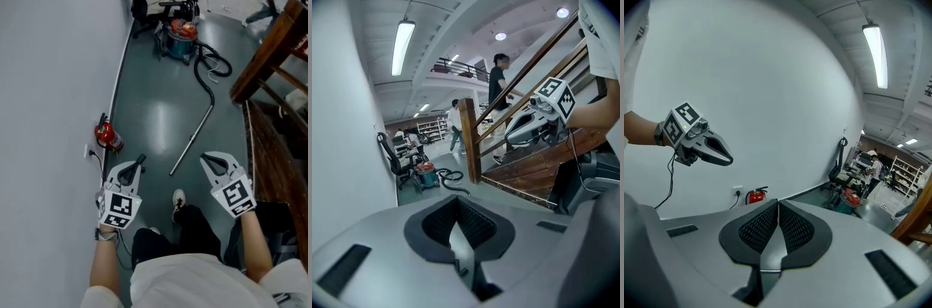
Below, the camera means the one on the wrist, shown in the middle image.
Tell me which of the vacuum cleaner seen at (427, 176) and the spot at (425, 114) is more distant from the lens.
the spot at (425, 114)

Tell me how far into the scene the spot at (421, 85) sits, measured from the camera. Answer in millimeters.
The depth is 2158 mm.

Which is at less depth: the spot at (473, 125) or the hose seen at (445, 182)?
The spot at (473, 125) is the nearer one.

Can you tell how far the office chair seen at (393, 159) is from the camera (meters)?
Its depth is about 1.288 m.

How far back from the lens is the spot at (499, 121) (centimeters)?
That's 89.8 cm.

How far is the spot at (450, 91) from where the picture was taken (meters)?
That's 3.728 m.

